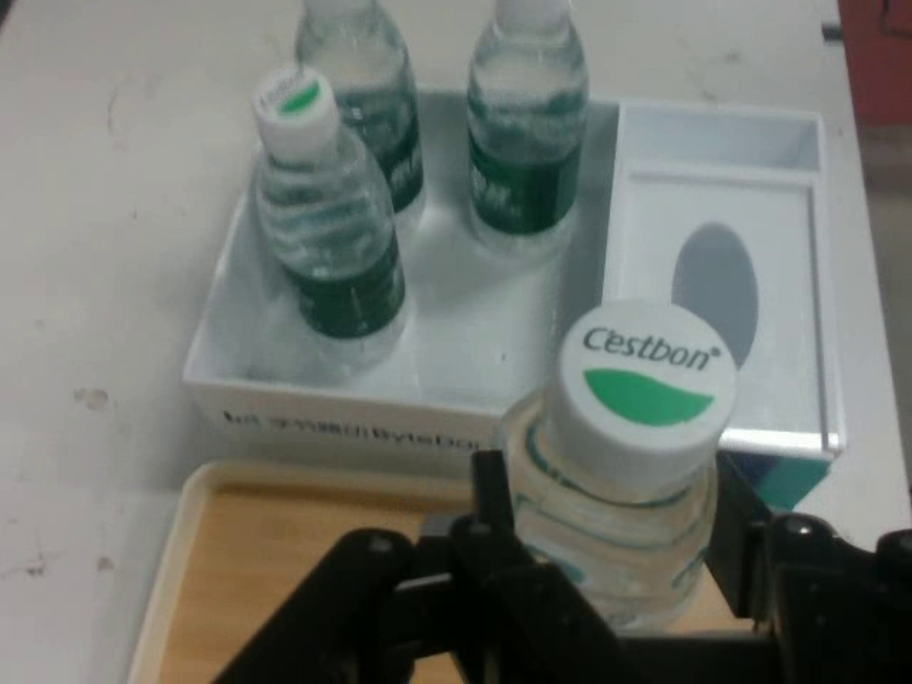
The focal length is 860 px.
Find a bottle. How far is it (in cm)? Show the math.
Pixel: (527, 71)
Edges: (469, 128), (583, 128)
Size in the image = 583 - 469 = 114 px
True size ≈ 5.7 cm
Distance = focal length * true size / size in the image = 860 * 5.7 / 114 = 43.0 cm
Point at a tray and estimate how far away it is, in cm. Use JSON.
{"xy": [254, 523], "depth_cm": 44.6}
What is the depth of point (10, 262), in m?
0.536
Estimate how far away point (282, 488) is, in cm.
45.3
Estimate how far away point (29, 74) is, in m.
0.611
